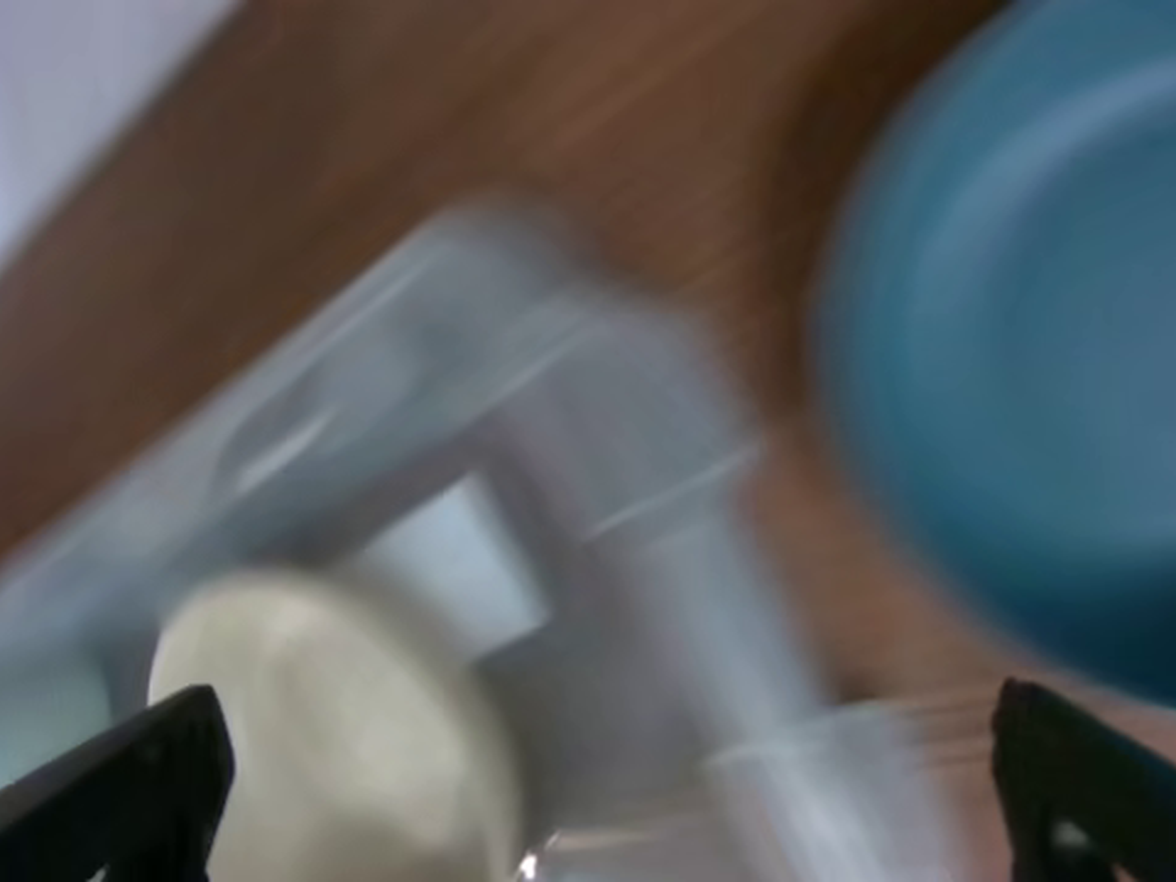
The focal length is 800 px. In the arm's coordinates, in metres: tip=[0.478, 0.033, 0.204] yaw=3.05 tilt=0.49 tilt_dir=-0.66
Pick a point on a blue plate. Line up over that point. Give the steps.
Blue plate: pixel (1103, 309)
Going straight down, the gripper lands at: (837, 446)
Offset right in the image ≈ 0.078 m
Offset up in the image ≈ 0.049 m
Image right, in the arm's axes = (cos(yaw), sin(yaw)) = (cos(3.05), sin(3.05)) = (-0.996, 0.091)
Image up, in the arm's axes = (-sin(yaw), cos(yaw)) = (-0.091, -0.996)
Move = offset right * image right + offset up * image up = 0.078 * (-0.996, 0.091) + 0.049 * (-0.091, -0.996) = (-0.082, -0.042) m
Goal = tip + move = (0.478, 0.033) + (-0.082, -0.042) = (0.396, -0.009) m
Length of the move = sqrt((-0.082)^2 + (-0.042)^2) = 0.092 m
Lined up before moving (within 0.02 m)? 0.092 >= 0.02, so no
